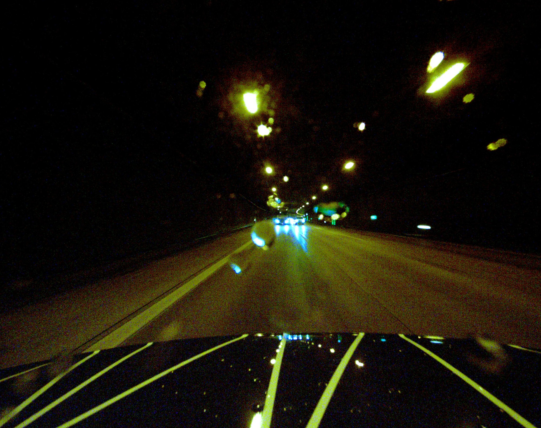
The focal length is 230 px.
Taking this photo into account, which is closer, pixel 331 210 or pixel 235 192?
pixel 235 192

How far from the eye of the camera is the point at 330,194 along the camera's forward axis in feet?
121

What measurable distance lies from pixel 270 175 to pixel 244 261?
15.2 m

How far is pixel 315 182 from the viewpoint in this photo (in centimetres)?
2623

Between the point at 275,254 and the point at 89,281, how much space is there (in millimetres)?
6316

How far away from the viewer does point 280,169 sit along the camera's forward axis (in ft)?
66.6

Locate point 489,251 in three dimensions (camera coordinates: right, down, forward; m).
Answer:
(9.32, 1.59, 8.91)

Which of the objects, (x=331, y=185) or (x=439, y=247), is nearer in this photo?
(x=439, y=247)

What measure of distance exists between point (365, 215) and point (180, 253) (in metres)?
23.4

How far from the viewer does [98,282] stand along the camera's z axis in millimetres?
6285

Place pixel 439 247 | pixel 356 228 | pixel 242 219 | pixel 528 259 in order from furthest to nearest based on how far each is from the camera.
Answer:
pixel 242 219, pixel 356 228, pixel 439 247, pixel 528 259

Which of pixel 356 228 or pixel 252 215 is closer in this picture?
pixel 356 228

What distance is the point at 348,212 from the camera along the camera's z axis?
35.0 metres

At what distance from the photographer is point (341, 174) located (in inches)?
871

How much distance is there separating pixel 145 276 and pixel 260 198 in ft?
120

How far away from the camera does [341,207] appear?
39254 millimetres

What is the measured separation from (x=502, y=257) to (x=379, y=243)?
5.56 meters

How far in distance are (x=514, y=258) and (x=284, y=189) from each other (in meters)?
25.7

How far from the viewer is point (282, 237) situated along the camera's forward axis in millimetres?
18166

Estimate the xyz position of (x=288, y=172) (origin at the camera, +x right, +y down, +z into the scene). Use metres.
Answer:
(1.74, -3.86, 21.14)

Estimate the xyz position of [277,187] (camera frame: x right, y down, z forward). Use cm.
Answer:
(109, -357, 3079)

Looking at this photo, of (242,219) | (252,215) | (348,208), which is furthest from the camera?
(252,215)

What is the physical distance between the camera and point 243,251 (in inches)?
442
